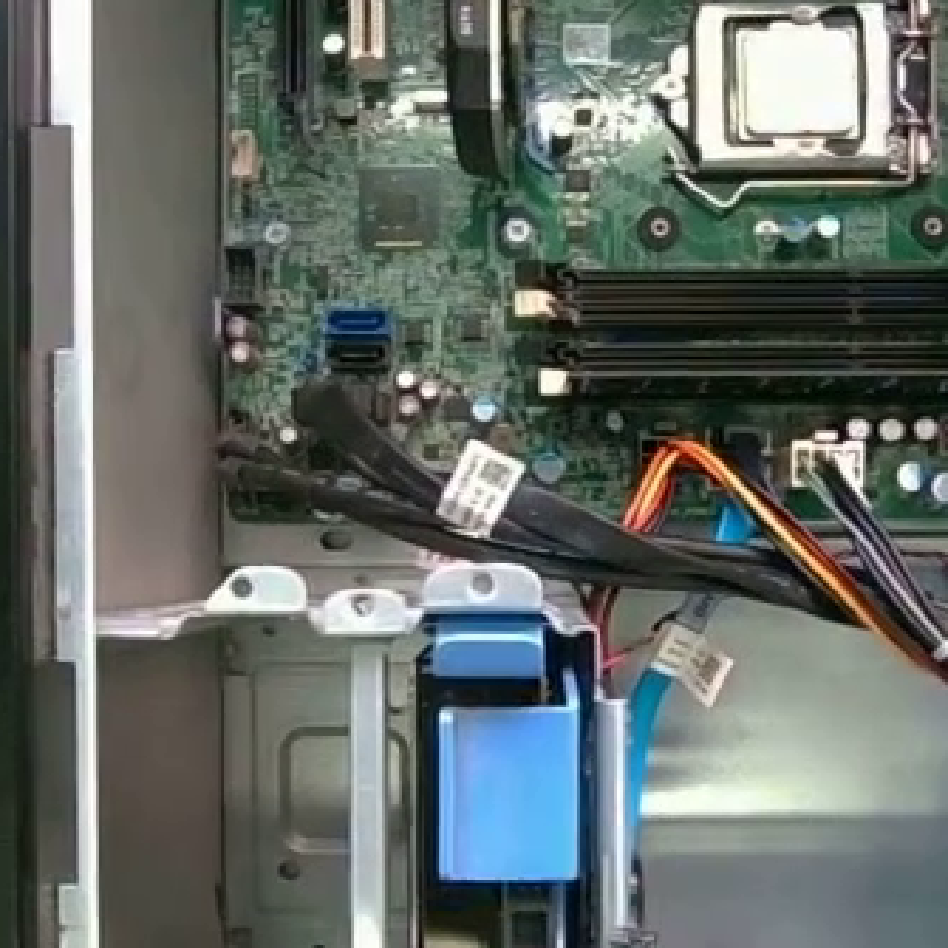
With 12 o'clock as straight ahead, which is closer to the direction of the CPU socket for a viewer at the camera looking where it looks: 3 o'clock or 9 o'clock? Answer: 3 o'clock.
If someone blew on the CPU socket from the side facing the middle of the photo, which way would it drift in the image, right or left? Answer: Right.
